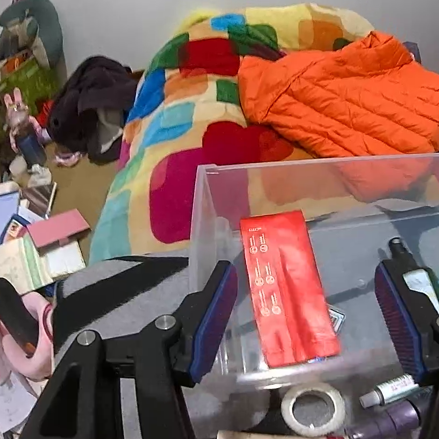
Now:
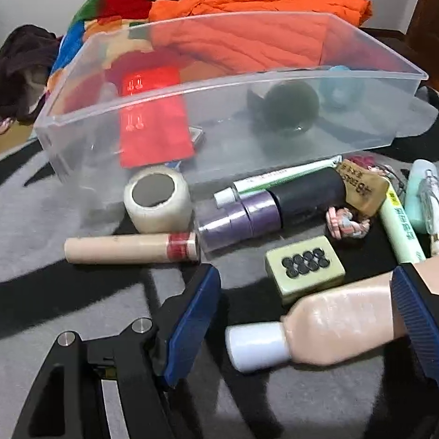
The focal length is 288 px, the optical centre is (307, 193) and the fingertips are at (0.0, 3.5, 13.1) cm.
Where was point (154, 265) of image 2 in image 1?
out of view
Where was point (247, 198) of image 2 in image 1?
[392, 405]
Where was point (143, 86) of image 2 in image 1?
[268, 247]
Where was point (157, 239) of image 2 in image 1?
out of view
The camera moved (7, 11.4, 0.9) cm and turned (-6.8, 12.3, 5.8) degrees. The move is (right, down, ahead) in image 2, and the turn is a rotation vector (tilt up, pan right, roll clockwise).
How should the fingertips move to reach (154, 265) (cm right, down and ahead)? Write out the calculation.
In image 1: out of view, so can't triangulate
Depth ≈ 13.8 cm
Right of the camera ≈ -8.4 cm
Down from the camera ≈ 4.0 cm
Offset = (right, down, depth) - fingertips = (-8.4, 4.0, 13.8) - (0.0, 3.5, 13.1) = (-8.4, 0.5, 0.7) cm
If I closed now, would that point be between the fingertips? no
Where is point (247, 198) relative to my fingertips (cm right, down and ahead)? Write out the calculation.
In image 1: (392, 405)
Lens distortion: too large to triangulate
Depth ≈ 15.5 cm
Right of the camera = (x - centre x) * depth / focal length = (247 - 307) * 15.5 / 288 = -3.2 cm
Down from the camera = (y - centre y) * depth / focal length = (198 - 193) * 15.5 / 288 = 0.3 cm
Offset = (right, down, depth) - fingertips = (-3.2, 0.3, 15.5) - (0.0, 3.5, 13.1) = (-3.2, -3.2, 2.4) cm
If I closed now, would that point be between the fingertips? no
